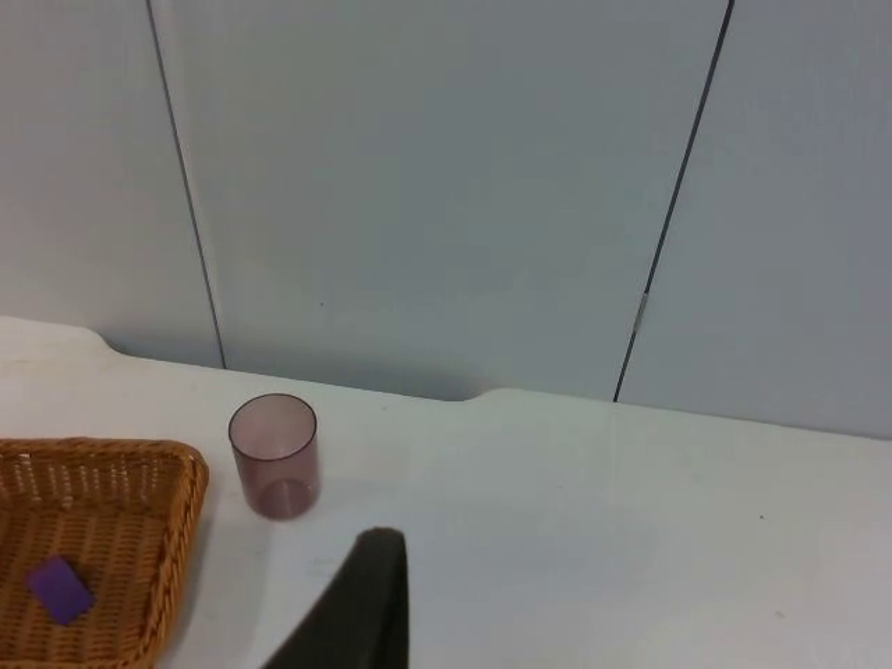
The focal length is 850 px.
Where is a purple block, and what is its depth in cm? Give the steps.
Location: (53, 581)
Edges: (41, 566), (78, 614)
Size in pixels = √((78 − 41)² + (614 − 566)²) = 61 px
True size ≈ 4.7 cm
Depth = focal length × true size ÷ size in pixels = 850 × 4.7 ÷ 61 = 65.5 cm
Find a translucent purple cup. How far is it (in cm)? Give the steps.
Location: (273, 425)
Edges: (272, 395), (275, 519)
Size in pixels = √((275 − 272)² + (519 − 395)²) = 124 px
True size ≈ 10.1 cm
Depth = focal length × true size ÷ size in pixels = 850 × 10.1 ÷ 124 = 69.2 cm
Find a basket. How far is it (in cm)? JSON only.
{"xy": [113, 505], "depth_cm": 70.8}
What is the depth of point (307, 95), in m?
0.644
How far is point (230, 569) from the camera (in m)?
0.682
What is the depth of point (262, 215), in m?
0.738
